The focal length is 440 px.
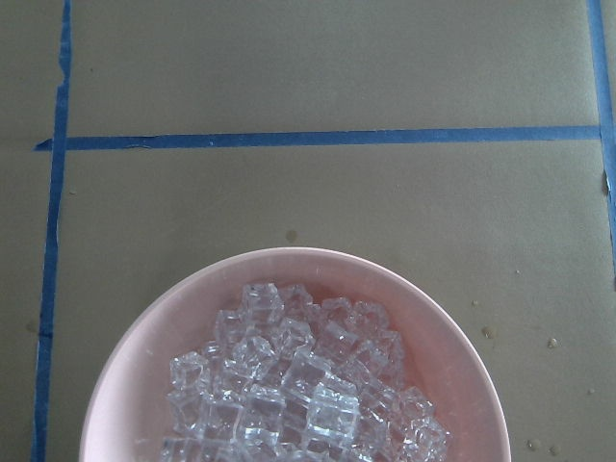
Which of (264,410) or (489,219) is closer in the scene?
(264,410)

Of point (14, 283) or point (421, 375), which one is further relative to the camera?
point (14, 283)

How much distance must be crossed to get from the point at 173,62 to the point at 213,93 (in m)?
0.040

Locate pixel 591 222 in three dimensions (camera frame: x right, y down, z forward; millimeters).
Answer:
(203, -5, 319)

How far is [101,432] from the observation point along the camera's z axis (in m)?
0.223

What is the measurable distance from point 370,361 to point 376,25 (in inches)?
9.72

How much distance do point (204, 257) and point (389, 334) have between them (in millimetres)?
141

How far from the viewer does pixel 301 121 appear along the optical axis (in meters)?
0.332

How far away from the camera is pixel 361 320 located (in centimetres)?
26.8

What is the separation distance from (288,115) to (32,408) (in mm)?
276

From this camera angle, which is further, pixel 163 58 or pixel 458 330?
pixel 163 58

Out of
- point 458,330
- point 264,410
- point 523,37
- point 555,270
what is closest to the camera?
point 458,330

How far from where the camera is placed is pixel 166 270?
0.320m

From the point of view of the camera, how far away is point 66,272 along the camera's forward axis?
0.320 m

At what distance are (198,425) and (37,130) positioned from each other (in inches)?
9.72

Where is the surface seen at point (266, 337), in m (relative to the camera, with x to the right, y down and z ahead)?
(-0.026, 0.065, 0.269)

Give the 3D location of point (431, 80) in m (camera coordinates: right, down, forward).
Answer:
(0.092, -0.112, 0.334)

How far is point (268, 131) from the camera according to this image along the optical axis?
33.1cm

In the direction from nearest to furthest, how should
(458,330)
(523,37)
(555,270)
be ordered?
(458,330) < (555,270) < (523,37)

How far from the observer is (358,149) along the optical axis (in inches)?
12.93

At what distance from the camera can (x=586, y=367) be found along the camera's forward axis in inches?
12.07

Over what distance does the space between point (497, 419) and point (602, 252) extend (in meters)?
0.177

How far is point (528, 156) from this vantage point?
0.326 metres
